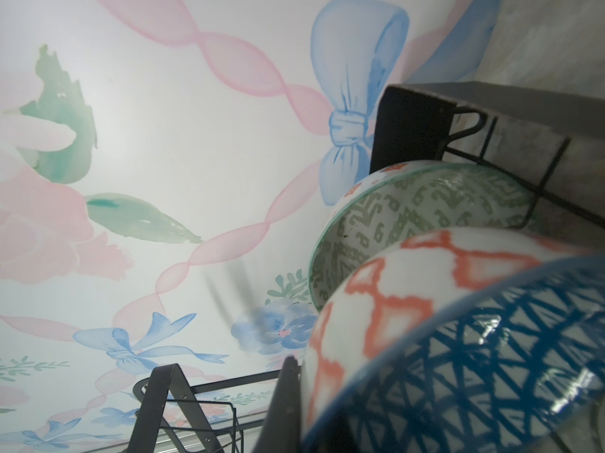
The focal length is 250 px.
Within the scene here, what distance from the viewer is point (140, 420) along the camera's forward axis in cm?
18.3

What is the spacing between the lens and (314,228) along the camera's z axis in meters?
0.26

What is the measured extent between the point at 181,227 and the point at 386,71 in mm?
204

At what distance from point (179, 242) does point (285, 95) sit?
0.16m

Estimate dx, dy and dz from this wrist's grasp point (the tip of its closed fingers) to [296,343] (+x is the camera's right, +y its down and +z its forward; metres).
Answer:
(-0.010, 0.133, 0.332)

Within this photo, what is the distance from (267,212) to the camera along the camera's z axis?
0.24 metres

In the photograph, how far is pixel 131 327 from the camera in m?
0.33

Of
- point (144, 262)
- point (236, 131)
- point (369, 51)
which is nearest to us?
point (369, 51)

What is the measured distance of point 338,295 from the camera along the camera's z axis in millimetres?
76

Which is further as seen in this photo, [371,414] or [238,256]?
[238,256]

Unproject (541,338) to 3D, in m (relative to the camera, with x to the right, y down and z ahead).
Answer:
(0.099, 0.044, 0.104)

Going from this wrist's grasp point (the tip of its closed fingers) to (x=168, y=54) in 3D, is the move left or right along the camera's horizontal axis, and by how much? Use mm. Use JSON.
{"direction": "left", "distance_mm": 78}

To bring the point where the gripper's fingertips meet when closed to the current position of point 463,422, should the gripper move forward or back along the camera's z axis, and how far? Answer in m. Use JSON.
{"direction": "forward", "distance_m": 0.024}

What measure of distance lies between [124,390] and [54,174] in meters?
0.42

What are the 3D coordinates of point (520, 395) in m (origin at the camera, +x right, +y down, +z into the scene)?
(0.097, 0.070, 0.111)

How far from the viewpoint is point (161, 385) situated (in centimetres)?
20.2

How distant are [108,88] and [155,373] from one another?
0.650 ft

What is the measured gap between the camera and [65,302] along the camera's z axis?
27.6 centimetres

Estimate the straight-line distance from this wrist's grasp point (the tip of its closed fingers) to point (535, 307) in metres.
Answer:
0.10

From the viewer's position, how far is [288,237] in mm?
262

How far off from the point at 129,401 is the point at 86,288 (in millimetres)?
332

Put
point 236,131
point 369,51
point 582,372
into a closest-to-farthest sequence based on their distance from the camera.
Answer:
point 582,372 → point 369,51 → point 236,131

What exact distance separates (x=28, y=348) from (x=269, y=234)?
1.121 feet

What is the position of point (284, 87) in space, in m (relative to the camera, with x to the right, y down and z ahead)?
(-0.012, -0.087, 0.170)

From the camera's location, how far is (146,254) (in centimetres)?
24.9

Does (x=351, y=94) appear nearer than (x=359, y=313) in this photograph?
No

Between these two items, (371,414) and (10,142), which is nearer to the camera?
(371,414)
